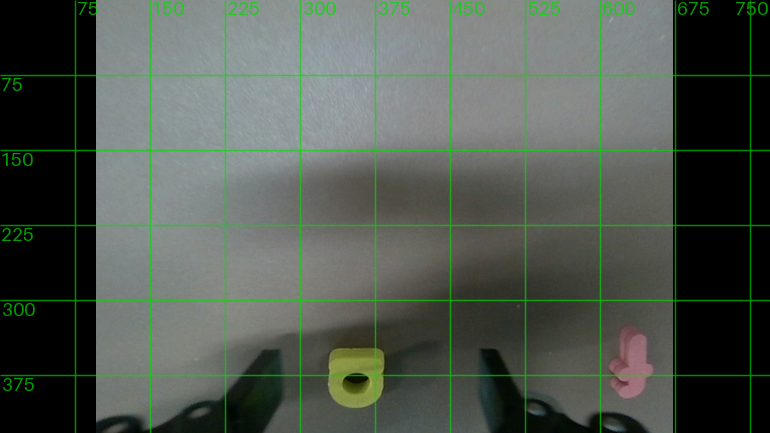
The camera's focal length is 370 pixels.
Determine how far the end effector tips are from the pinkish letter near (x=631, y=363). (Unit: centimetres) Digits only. 12
